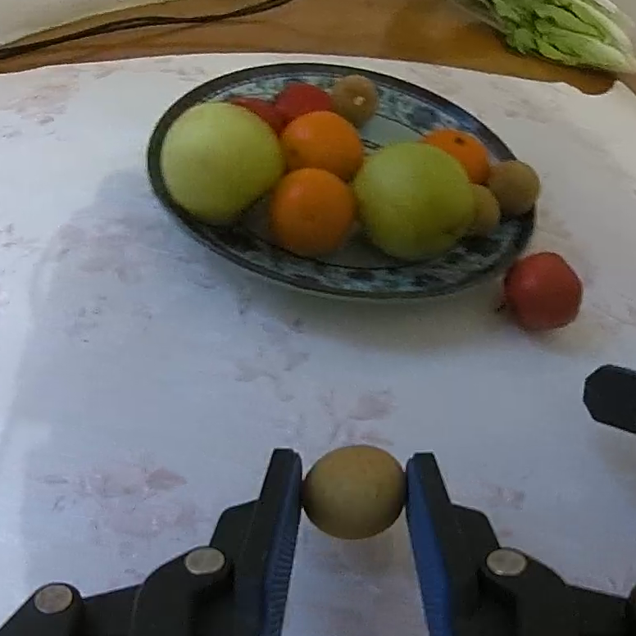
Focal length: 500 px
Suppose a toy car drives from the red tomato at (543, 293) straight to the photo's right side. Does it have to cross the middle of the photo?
no
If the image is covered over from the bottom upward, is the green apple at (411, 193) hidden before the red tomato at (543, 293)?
no
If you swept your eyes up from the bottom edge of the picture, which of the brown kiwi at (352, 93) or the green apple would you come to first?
the green apple
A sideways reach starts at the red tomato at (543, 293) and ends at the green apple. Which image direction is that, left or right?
left
